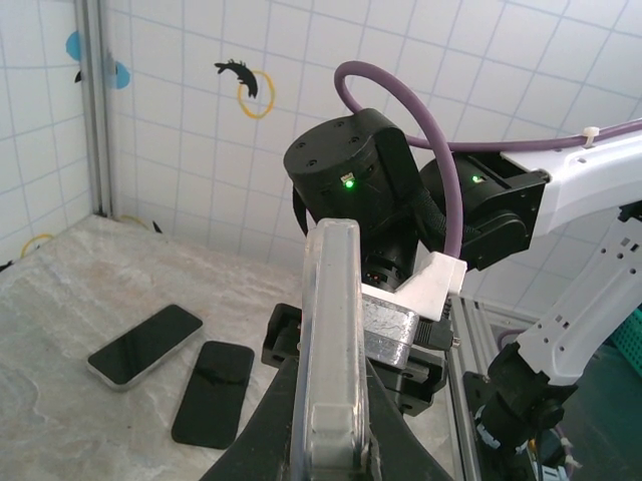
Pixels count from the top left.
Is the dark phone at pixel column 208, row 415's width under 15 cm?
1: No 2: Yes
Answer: 2: Yes
